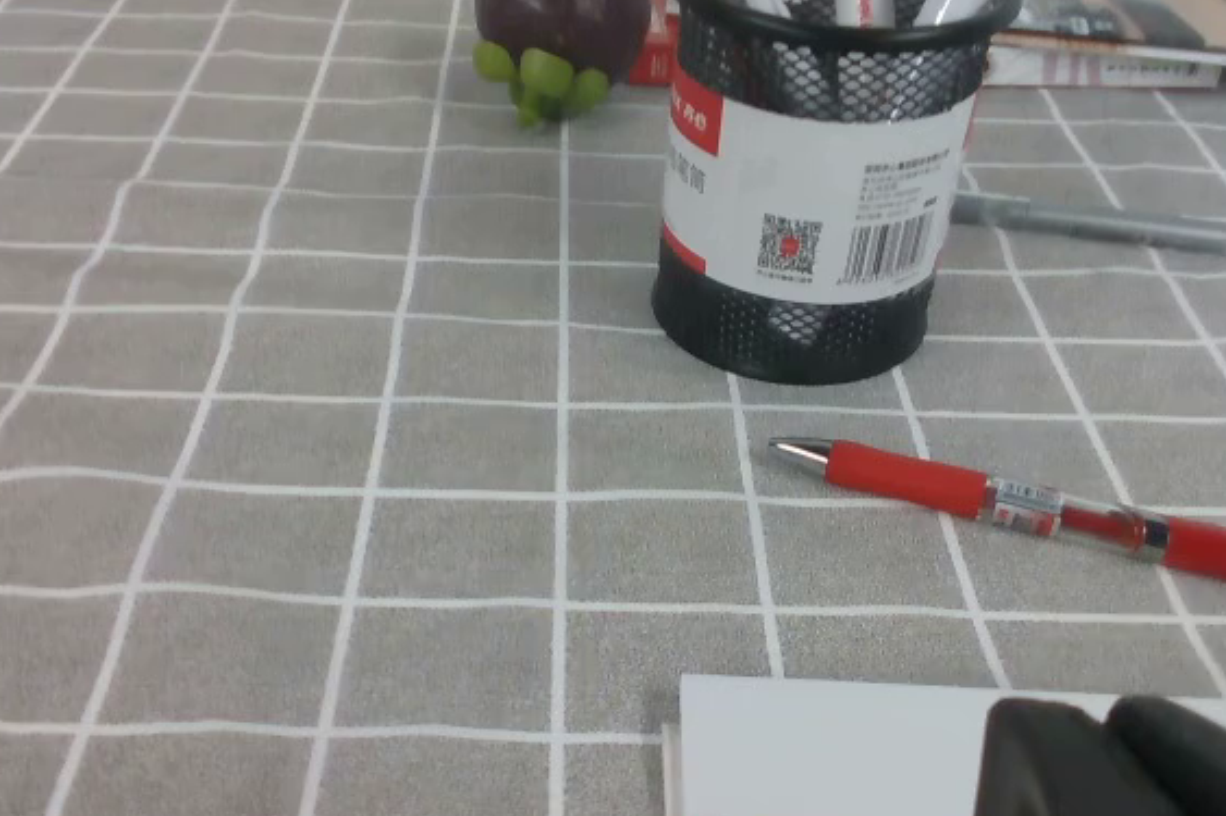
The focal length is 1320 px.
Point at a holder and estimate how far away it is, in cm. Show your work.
Pixel: (824, 196)
Endpoints: (667, 165), (954, 185)
Size in pixels = √((954 − 667)² + (185 − 165)²) = 288 px
Real size ≈ 7.7 cm
Depth = focal length × real size / size in pixels = 1320 × 7.7 / 288 = 35.3 cm
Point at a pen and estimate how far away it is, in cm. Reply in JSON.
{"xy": [1031, 503], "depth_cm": 33.2}
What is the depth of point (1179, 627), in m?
0.309
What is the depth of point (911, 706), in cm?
28.4
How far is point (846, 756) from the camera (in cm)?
27.3
